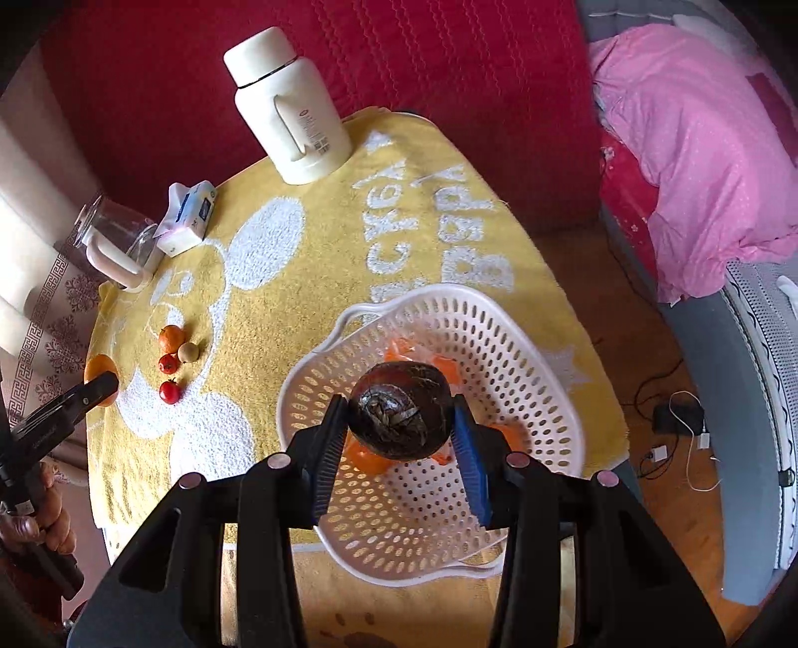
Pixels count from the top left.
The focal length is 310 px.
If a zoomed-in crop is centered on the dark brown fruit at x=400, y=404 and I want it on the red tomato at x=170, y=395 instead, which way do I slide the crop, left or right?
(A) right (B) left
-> (B)
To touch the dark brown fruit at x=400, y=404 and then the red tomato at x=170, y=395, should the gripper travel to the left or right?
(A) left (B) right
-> (A)
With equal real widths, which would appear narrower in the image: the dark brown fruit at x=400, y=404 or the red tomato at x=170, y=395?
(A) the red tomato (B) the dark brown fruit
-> (A)
